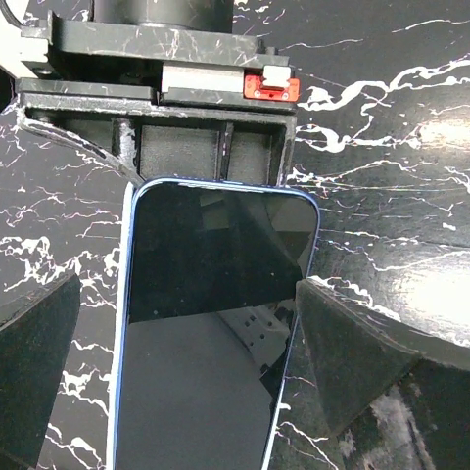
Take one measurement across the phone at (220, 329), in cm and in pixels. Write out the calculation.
True span ≈ 7.1 cm
Edges: (117, 321), (292, 335)
Span in the image = √((292 - 117)² + (335 - 321)²) = 176 px
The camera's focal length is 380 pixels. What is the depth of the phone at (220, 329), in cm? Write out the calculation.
Depth = focal length × true span / span in the image = 380 × 7.1 / 176 = 15.3 cm
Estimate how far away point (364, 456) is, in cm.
9.3
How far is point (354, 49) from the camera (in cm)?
33.0
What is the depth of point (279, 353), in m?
0.157
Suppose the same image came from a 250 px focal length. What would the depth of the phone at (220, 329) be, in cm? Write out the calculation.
Depth = focal length × true span / span in the image = 250 × 7.1 / 176 = 10.1 cm
